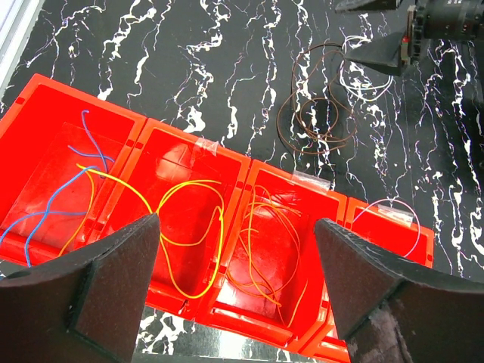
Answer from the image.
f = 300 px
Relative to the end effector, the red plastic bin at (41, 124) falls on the left.
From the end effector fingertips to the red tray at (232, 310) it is twenty centimetres.
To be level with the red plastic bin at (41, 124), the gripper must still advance seventeen centimetres.
